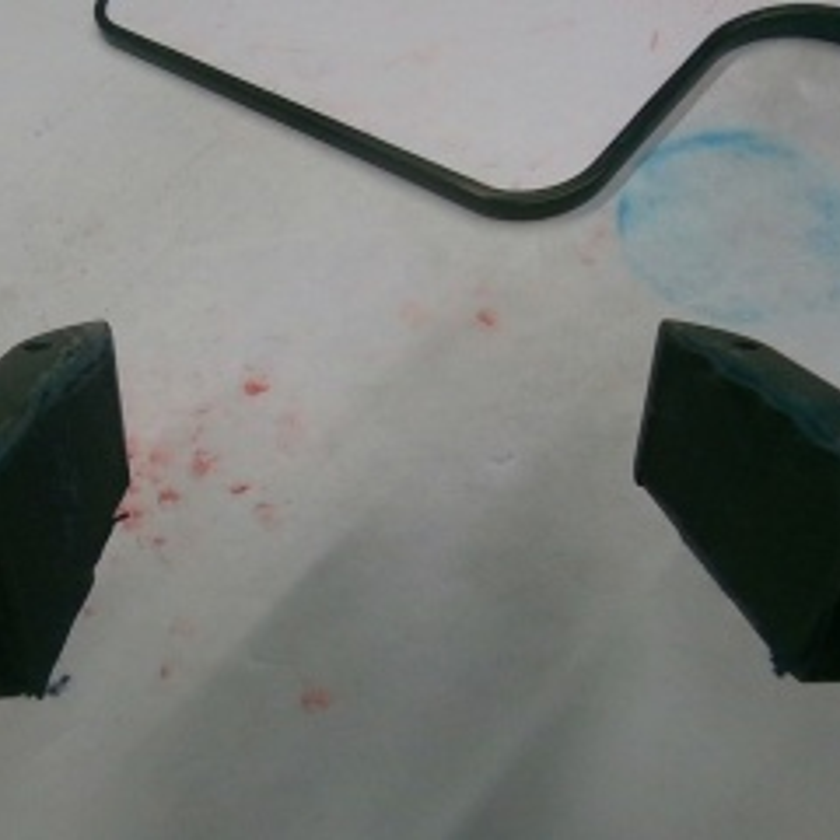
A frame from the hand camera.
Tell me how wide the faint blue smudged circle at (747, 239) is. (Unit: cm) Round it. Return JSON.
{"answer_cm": 5}

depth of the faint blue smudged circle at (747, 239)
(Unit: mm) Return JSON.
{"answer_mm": 143}

